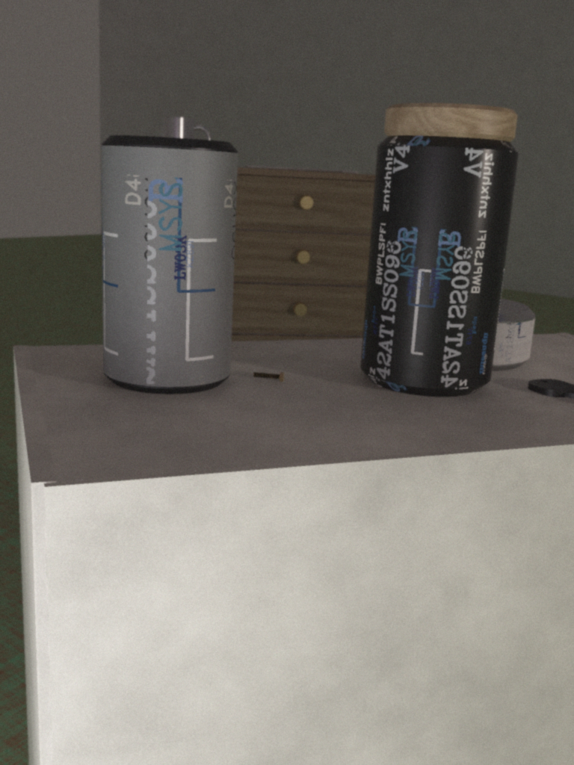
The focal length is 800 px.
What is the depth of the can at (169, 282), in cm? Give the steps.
True size ≈ 12.1 cm
Edges: (169, 137), (169, 394)
Size in pixels = 394 - 137 = 257 px
Depth = focal length × true size / size in pixels = 800 × 12.1 / 257 = 37.7 cm
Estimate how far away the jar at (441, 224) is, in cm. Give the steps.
True size ≈ 14.3 cm
Edges: (428, 396), (451, 104)
Size in pixels = √((451 - 428)² + (396 - 104)²) = 293 px
Depth = focal length × true size / size in pixels = 800 × 14.3 / 293 = 39.0 cm
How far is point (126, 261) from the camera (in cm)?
37.9
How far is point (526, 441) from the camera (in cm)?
35.4
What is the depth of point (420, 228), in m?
0.393
